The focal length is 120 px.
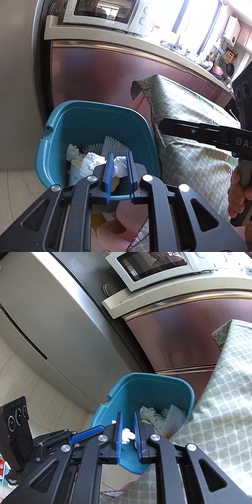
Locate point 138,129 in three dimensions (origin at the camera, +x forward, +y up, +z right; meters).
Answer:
(0.262, -0.008, 0.028)

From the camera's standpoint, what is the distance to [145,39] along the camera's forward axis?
20.92 inches

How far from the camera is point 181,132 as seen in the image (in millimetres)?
114

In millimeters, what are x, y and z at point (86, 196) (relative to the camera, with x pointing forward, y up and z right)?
(59, -42, -23)

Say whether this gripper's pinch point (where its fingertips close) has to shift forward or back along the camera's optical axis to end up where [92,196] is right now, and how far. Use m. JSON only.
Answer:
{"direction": "back", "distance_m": 0.067}

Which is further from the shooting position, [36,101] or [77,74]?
[77,74]

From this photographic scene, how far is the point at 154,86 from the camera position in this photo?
0.329m

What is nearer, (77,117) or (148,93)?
(77,117)

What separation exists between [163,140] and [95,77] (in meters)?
0.372

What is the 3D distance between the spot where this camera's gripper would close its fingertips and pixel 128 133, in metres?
0.156

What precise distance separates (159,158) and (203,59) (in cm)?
192.6

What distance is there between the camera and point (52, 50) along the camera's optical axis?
0.904ft

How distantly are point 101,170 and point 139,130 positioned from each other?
0.178 metres

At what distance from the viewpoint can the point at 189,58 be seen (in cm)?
111.7

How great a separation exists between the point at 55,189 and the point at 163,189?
0.235 feet

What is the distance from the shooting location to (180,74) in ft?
1.971

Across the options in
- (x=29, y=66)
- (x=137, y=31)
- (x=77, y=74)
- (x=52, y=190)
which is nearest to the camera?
(x=52, y=190)

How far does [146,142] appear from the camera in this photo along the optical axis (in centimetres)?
23.6

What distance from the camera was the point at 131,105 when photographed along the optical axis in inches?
17.81

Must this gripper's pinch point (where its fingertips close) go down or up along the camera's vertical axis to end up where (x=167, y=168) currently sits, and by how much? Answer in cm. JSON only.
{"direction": "down", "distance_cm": 2.8}

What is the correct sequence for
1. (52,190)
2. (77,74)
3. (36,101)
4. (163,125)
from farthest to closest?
(77,74) > (36,101) > (163,125) > (52,190)

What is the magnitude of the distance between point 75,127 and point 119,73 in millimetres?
317

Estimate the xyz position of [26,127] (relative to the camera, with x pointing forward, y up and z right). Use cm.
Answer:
(34.8, -0.9, -38.8)

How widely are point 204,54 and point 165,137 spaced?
1.947 metres

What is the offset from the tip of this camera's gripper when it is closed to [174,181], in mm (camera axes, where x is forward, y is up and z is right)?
(8, -40, 73)

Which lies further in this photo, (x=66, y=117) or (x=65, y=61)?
(x=65, y=61)

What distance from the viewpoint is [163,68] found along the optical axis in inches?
20.70
